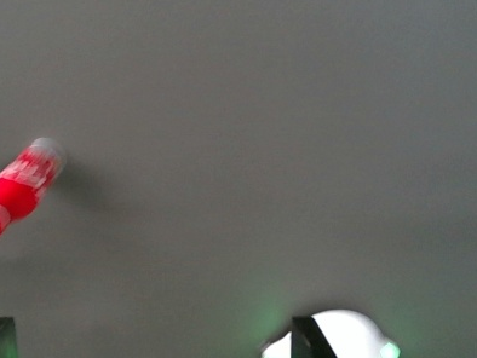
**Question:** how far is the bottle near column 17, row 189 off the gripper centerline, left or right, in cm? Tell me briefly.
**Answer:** Roughly 16.2 cm left.

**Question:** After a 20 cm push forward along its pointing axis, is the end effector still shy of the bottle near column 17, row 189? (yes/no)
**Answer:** yes

